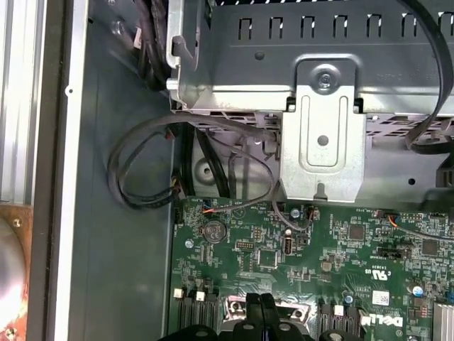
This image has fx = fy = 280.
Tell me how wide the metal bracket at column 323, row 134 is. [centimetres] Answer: approx. 4.7 cm
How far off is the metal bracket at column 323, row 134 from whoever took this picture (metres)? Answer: approx. 0.166 m
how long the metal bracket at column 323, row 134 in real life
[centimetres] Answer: approx. 8.1 cm
